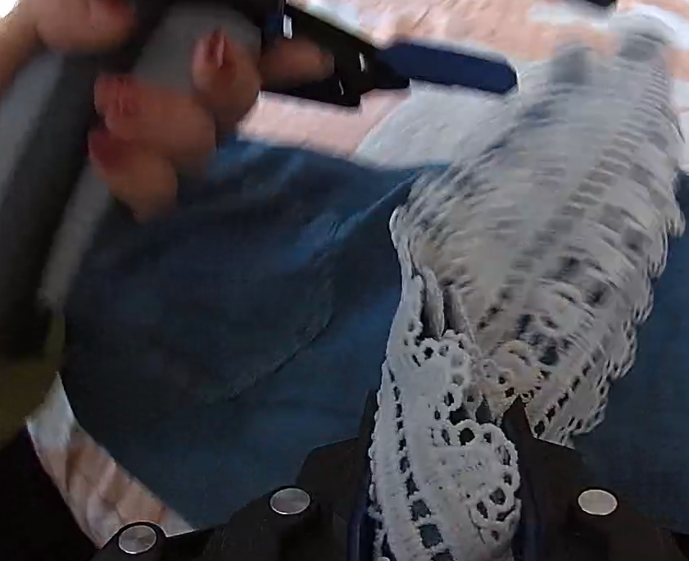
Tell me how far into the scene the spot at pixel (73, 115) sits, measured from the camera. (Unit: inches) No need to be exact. 4 inches
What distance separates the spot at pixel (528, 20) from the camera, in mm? 371 millimetres
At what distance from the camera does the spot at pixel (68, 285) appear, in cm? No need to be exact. 11 centimetres
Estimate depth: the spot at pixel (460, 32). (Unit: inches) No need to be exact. 15 inches
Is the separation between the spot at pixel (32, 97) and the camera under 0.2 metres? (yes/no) Yes
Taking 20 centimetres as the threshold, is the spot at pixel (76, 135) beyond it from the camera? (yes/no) No
